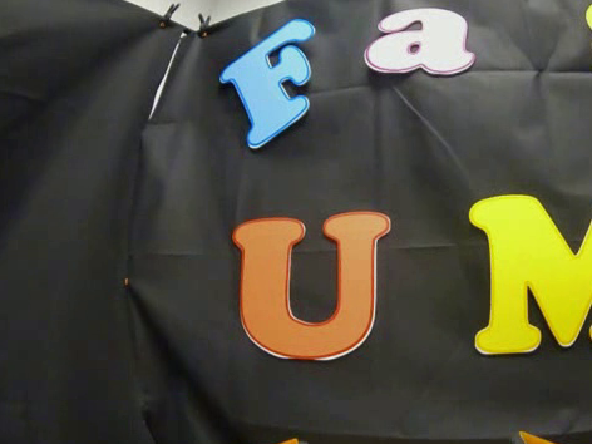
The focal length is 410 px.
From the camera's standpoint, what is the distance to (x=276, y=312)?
0.662 metres

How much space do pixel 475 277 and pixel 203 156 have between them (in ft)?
1.869

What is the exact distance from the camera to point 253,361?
0.662 metres

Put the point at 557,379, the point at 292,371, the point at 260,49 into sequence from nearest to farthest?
1. the point at 557,379
2. the point at 292,371
3. the point at 260,49

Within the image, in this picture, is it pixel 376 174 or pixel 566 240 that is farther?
pixel 376 174

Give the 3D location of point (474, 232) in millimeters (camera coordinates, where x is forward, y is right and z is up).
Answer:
(550, 264, -14)

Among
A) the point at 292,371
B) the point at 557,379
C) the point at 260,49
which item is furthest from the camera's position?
the point at 260,49

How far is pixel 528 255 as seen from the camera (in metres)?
0.502

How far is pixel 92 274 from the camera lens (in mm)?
699

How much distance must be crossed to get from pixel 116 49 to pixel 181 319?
69.1 centimetres

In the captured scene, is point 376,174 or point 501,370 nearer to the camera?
point 501,370

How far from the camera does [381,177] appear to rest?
2.117 ft

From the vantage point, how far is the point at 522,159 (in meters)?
0.536

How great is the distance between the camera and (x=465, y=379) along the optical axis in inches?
20.09

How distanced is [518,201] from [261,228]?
16.88 inches

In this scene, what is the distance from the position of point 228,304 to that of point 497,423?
0.509m

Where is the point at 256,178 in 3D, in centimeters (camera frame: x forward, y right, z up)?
(73.6, -7.5, 9.1)

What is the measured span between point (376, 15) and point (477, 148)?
41.7 cm

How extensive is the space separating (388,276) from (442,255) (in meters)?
0.093

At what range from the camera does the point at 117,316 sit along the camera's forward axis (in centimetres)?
72.2

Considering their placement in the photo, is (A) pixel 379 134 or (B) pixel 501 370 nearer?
(B) pixel 501 370

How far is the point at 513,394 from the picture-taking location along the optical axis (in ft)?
1.553

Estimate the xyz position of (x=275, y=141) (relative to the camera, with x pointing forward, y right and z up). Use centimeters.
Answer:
(74.1, -4.4, 17.2)
